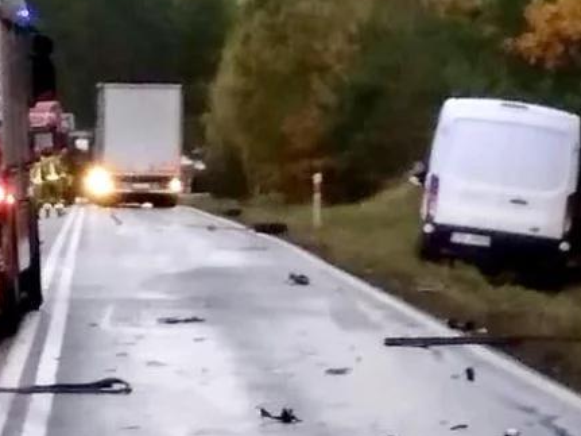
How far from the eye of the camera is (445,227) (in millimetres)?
30657

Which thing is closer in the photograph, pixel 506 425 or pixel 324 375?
pixel 506 425

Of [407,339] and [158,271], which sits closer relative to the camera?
[407,339]

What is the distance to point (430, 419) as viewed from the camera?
14550mm

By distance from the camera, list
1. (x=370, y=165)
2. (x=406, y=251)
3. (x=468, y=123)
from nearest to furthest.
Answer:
(x=468, y=123)
(x=406, y=251)
(x=370, y=165)

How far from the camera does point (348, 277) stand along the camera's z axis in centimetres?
3003

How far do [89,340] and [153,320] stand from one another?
2318 mm

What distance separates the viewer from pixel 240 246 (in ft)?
128

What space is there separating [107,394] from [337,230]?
30.8m

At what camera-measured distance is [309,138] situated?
76.7 meters

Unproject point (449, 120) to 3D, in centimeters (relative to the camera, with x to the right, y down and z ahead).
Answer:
(214, -131, 3051)

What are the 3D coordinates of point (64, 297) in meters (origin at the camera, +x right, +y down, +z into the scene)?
(-2.63, 0.92, 26.06)

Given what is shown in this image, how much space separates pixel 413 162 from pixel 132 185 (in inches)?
440

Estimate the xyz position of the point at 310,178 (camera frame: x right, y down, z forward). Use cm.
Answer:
(67, -130, 7495)

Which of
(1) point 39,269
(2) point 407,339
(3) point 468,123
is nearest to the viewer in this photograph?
(2) point 407,339

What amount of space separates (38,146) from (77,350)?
25.5 feet

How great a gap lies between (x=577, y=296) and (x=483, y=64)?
375 inches

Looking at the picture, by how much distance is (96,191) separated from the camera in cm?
7028

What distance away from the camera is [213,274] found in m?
30.5

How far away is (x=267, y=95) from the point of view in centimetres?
7967

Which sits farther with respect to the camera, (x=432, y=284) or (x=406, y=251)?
(x=406, y=251)

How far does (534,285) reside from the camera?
30980 mm

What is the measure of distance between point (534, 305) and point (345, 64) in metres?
47.4
